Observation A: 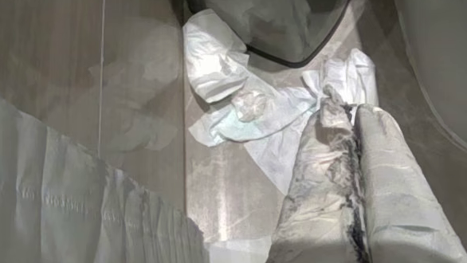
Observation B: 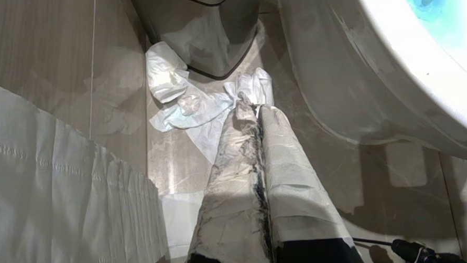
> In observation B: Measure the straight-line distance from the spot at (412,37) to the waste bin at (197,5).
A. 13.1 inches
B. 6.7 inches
A
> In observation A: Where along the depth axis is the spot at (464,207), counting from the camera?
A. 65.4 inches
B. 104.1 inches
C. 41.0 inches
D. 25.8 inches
D
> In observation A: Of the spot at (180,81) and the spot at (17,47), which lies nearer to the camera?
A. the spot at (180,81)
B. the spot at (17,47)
B
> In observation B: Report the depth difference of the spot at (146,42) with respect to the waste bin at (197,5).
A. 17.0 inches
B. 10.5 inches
B
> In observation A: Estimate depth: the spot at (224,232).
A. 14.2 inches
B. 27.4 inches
B
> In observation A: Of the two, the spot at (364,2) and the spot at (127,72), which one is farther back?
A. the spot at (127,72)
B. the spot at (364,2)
B
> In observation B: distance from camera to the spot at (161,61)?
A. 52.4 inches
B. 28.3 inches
B
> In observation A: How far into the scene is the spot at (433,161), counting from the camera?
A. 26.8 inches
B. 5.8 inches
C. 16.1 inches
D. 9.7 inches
A
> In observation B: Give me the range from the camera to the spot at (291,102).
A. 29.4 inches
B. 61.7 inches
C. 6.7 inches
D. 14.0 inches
A
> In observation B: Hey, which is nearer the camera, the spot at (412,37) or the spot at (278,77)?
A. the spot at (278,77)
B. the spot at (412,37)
B
